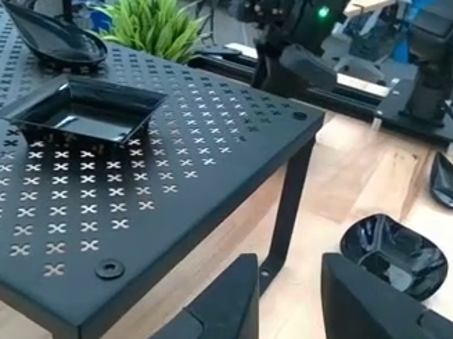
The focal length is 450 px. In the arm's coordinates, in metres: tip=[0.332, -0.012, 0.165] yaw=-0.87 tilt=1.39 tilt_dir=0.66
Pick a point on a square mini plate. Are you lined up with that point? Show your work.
Square mini plate: at (79, 111)
Spot straight below the gripper: below the image
Gap right in the image ≈ -0.098 m
Gap up in the image ≈ 0.146 m
Image right, in the arm's axes = (cos(yaw), sin(yaw)) = (cos(-0.87), sin(-0.87)) = (0.645, -0.764)
Image up, in the arm's axes = (-sin(yaw), cos(yaw)) = (0.764, 0.645)
Move = gap right × image right + gap up × image up = -0.098 × (0.645, -0.764) + 0.146 × (0.764, 0.645) = (0.048, 0.169) m
Target = tip + move = (0.332, -0.012) + (0.048, 0.169) = (0.380, 0.157) m
Length of the move = √(0.048² + 0.169²) = 0.176 m
Lined up (within 0.02 m)? 0.176 ≥ 0.02, so no
